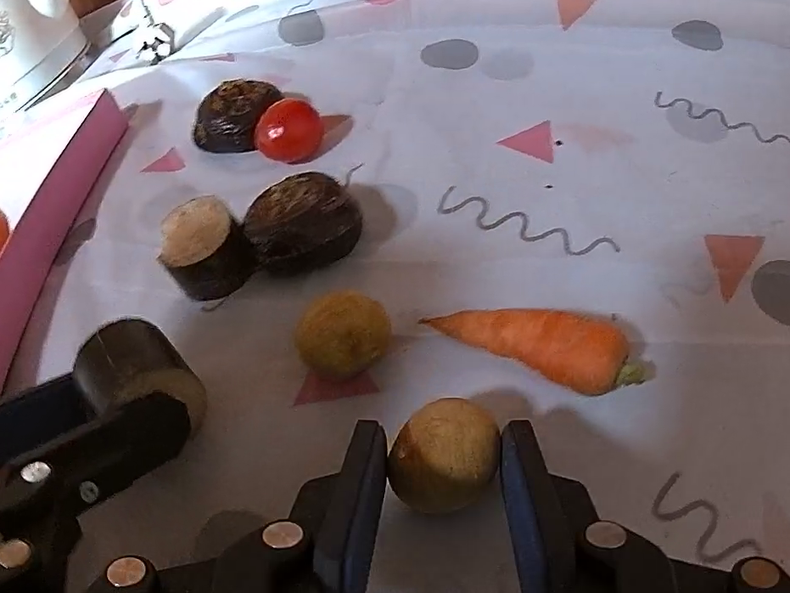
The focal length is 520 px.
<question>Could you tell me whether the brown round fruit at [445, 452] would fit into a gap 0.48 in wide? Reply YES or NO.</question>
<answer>NO.</answer>
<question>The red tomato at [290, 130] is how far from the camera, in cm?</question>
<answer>20.7 cm or so.</answer>
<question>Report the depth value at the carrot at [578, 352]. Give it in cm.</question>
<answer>Maybe 12.7 cm.</answer>
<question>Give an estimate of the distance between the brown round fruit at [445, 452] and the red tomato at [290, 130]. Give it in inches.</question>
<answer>~6.2 in</answer>
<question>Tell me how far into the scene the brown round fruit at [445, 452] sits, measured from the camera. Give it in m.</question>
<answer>The depth is 0.110 m.</answer>
